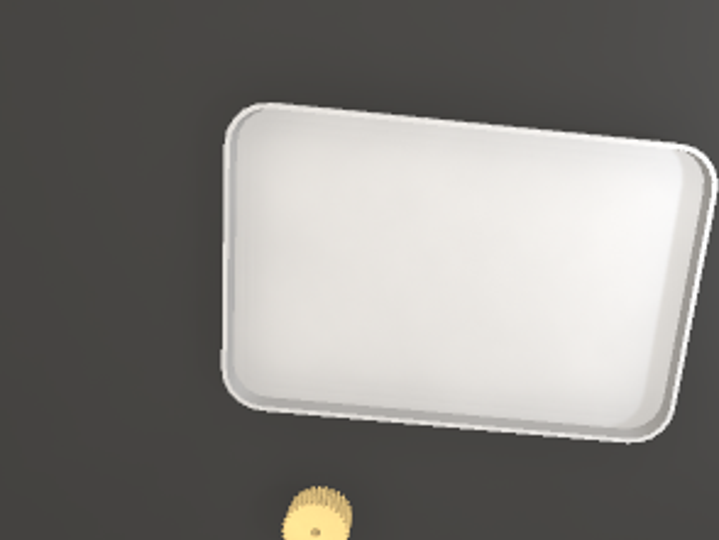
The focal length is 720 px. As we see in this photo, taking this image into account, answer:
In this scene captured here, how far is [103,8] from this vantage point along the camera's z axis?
42.8 cm

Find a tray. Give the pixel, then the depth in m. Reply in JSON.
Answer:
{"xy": [458, 272], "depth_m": 0.433}

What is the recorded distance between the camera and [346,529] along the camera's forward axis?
0.463 m

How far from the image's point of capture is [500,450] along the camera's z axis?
0.460 metres

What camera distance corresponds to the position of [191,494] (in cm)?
49.4

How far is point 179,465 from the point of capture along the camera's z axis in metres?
0.490

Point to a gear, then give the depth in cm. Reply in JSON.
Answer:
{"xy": [316, 524], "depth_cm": 46.4}
